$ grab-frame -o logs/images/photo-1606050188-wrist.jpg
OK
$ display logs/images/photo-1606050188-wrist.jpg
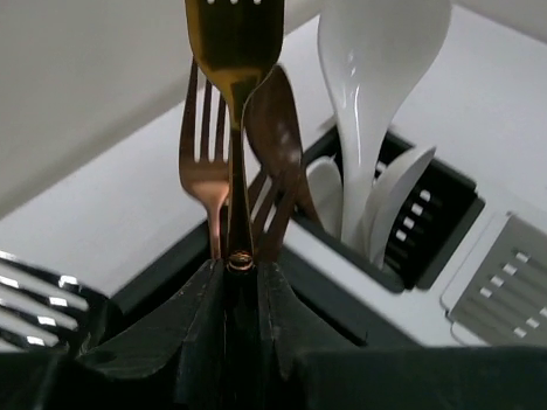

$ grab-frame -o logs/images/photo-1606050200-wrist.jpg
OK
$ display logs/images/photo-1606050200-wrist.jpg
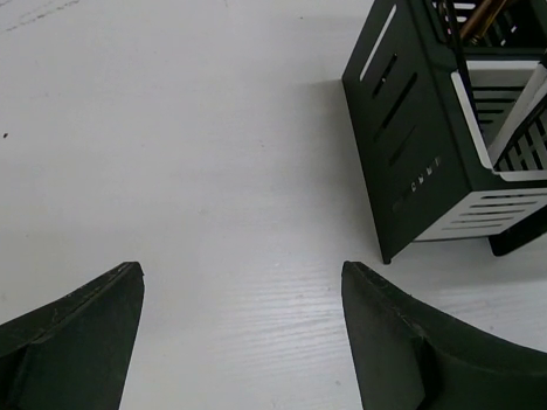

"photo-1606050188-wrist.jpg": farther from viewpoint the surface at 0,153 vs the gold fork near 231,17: The surface at 0,153
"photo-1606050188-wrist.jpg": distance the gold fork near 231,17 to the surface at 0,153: 26.8 cm
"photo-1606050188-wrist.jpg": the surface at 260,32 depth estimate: 11.4 cm
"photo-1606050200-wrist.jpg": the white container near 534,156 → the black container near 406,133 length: 9.5 cm
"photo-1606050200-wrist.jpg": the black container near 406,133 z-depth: 32.4 cm
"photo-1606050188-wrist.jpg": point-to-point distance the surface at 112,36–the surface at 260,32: 27.0 cm
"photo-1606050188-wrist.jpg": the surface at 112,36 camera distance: 34.2 cm
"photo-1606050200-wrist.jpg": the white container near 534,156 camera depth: 33.1 cm
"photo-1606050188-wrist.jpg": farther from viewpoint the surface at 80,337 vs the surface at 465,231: The surface at 465,231
